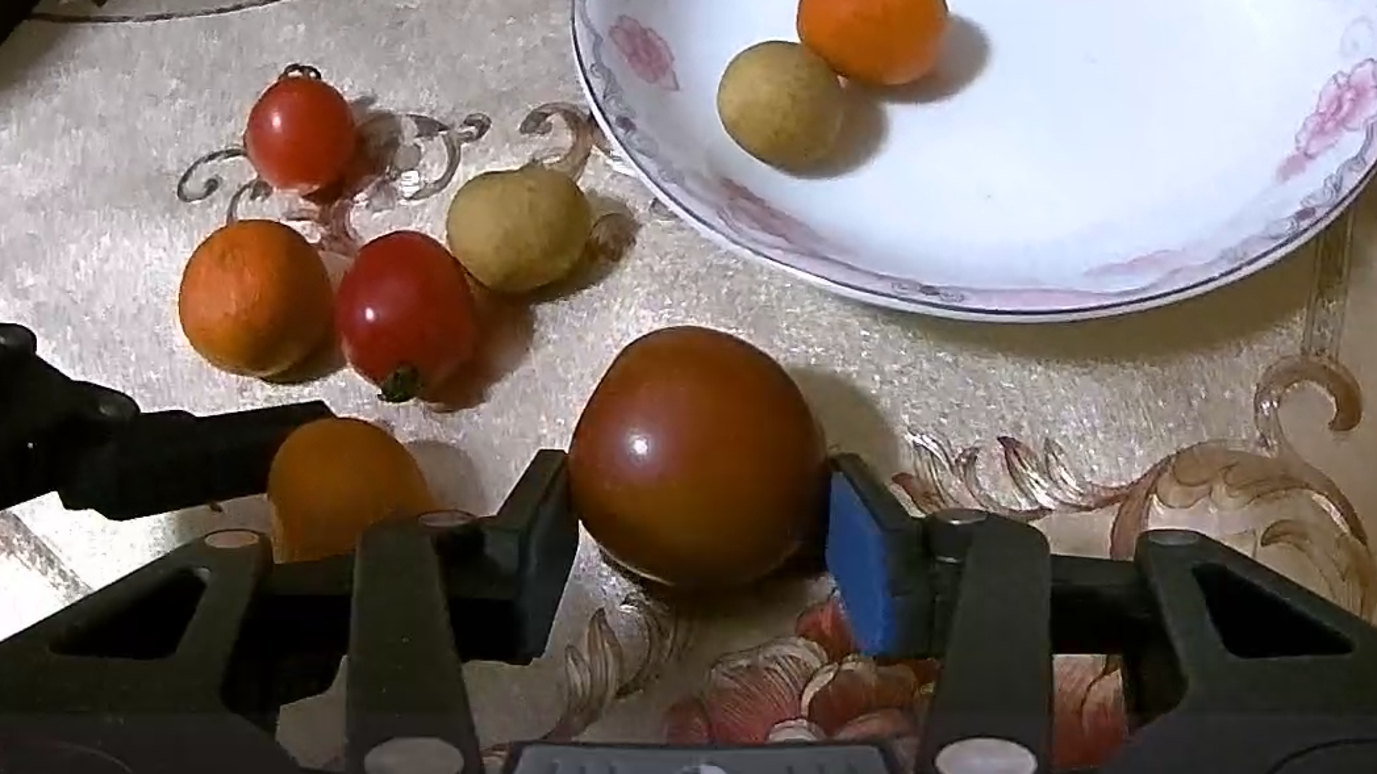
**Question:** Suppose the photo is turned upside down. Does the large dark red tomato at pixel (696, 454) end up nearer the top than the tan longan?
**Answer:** Yes

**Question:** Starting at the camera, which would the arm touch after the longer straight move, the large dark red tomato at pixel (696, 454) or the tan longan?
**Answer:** The tan longan

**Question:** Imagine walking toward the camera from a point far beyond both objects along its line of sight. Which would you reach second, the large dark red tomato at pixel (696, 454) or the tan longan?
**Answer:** The large dark red tomato

